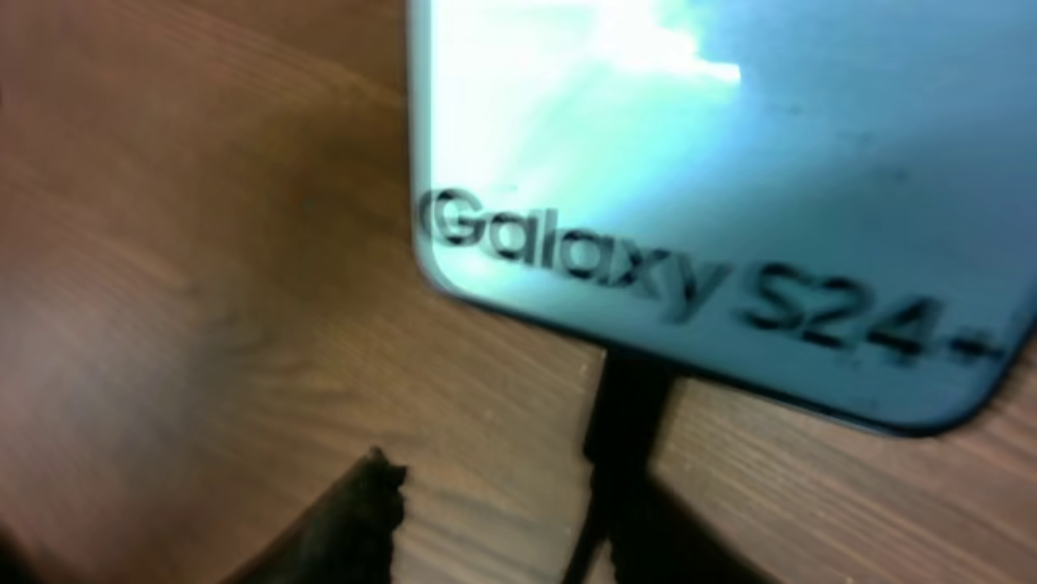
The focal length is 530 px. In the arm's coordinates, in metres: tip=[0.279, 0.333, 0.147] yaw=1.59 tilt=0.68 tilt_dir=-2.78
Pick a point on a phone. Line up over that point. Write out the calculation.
Phone: at (725, 179)
Spot straight below the gripper: (604, 434)
Gap right in the image ≈ 0.035 m
Gap up in the image ≈ 0.038 m
Image right, in the arm's axes = (cos(yaw), sin(yaw)) = (cos(1.59), sin(1.59)) = (-0.019, 1.000)
Image up, in the arm's axes = (-sin(yaw), cos(yaw)) = (-1.000, -0.019)
Move = gap right × image right + gap up × image up = 0.035 × (-0.019, 1.000) + 0.038 × (-1.000, -0.019) = (-0.039, 0.034) m
Target = tip + move = (0.279, 0.333) + (-0.039, 0.034) = (0.240, 0.367) m
Length of the move = √((-0.039)² + 0.034²) = 0.052 m
Already lined up (within 0.02 m)? 0.052 ≥ 0.02, so no
